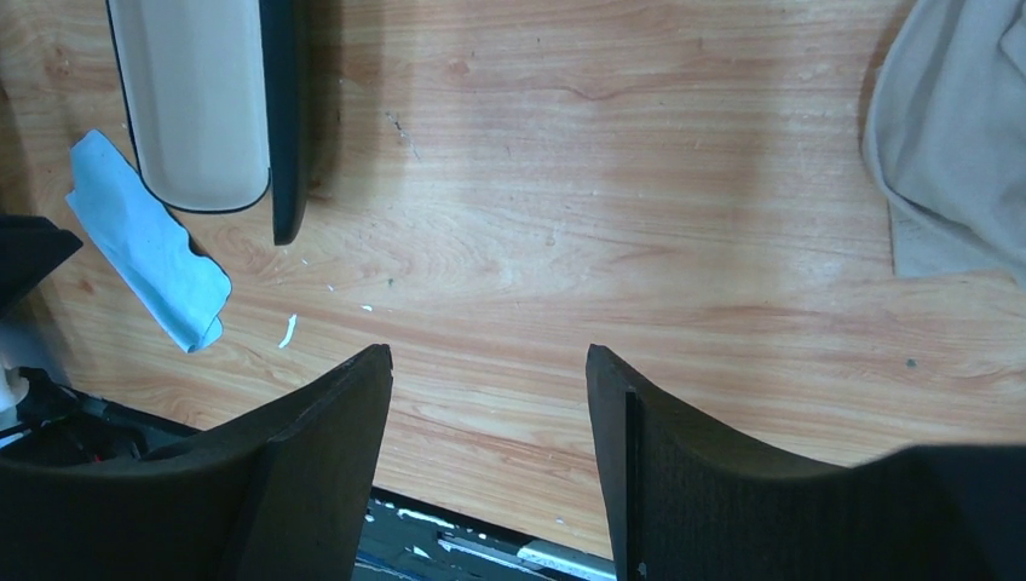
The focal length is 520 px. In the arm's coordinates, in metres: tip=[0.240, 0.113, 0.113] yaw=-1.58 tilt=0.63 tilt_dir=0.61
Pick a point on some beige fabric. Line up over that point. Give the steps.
Beige fabric: pixel (945, 121)
Spot straight below the gripper: (581, 259)
Error right in the picture ≈ 0.112 m
Error up in the picture ≈ 0.063 m
Picture right, in the arm's axes = (cos(yaw), sin(yaw)) = (cos(-1.58), sin(-1.58)) = (-0.009, -1.000)
Picture up, in the arm's axes = (-sin(yaw), cos(yaw)) = (1.000, -0.009)
Move = error right × picture right + error up × picture up = 0.112 × (-0.009, -1.000) + 0.063 × (1.000, -0.009) = (0.062, -0.113) m
Goal = tip + move = (0.240, 0.113) + (0.062, -0.113) = (0.302, 0.000) m
Distance to move = √(0.062² + (-0.113)²) = 0.129 m
Lined up already (within 0.02 m)? 0.129 ≥ 0.02, so no
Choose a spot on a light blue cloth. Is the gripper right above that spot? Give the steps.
Light blue cloth: pixel (176, 279)
Spot straight below the gripper: (581, 259)
Error right in the picture ≈ -0.283 m
Error up in the picture ≈ -0.049 m
Picture right, in the arm's axes = (cos(yaw), sin(yaw)) = (cos(-1.58), sin(-1.58)) = (-0.009, -1.000)
Picture up, in the arm's axes = (-sin(yaw), cos(yaw)) = (1.000, -0.009)
Move = error right × picture right + error up × picture up = -0.283 × (-0.009, -1.000) + (-0.049) × (1.000, -0.009) = (-0.046, 0.283) m
Goal = tip + move = (0.240, 0.113) + (-0.046, 0.283) = (0.194, 0.396) m
Distance to move = √((-0.046)² + 0.283²) = 0.287 m
Lined up (within 0.02 m)? 0.287 ≥ 0.02, so no
